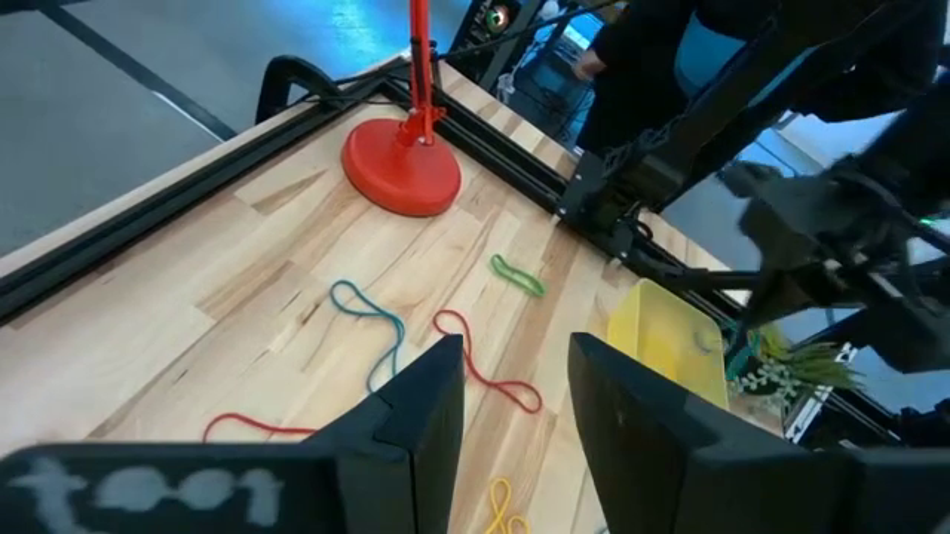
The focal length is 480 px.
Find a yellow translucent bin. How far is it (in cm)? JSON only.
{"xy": [661, 331], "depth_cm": 63.9}
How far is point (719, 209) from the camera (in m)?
3.038
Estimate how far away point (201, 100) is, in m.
1.669
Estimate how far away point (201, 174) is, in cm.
45.5
